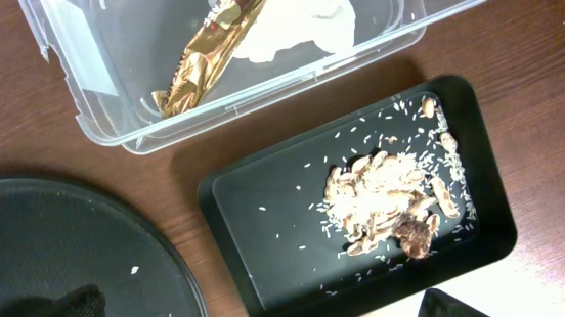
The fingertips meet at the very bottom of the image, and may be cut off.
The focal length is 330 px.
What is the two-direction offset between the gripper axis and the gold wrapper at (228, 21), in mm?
26 to the left; 79 up
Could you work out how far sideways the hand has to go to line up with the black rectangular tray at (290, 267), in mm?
32 to the right
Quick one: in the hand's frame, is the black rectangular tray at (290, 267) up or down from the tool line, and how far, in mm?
158 down
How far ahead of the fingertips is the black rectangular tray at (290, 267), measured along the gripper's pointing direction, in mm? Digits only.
213
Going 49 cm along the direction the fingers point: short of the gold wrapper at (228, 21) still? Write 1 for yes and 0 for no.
0
